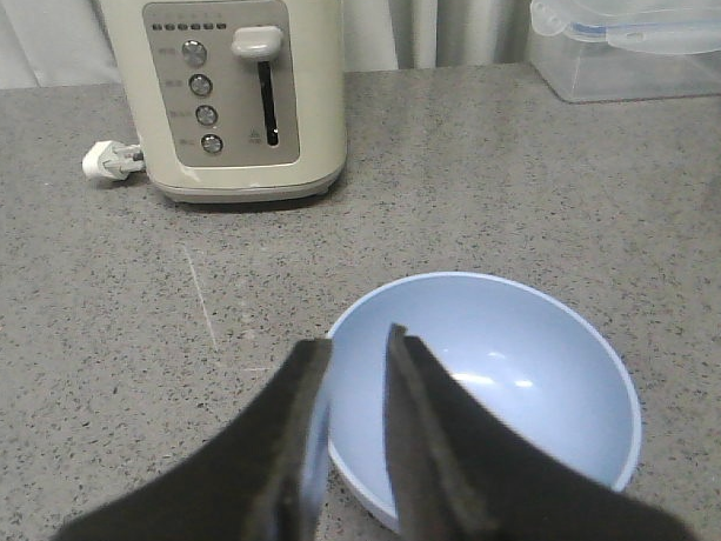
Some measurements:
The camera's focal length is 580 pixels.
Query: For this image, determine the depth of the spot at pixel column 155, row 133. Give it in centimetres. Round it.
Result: I'd estimate 38 centimetres.
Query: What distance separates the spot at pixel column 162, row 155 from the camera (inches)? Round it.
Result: That's 15 inches.
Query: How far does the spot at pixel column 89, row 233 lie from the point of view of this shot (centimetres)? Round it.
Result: Approximately 42 centimetres.
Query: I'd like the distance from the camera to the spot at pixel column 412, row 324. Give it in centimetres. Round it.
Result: Looks like 30 centimetres.
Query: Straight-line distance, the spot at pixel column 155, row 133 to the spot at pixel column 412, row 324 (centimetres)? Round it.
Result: It comes to 22 centimetres.
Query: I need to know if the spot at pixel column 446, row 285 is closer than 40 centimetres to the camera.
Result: yes
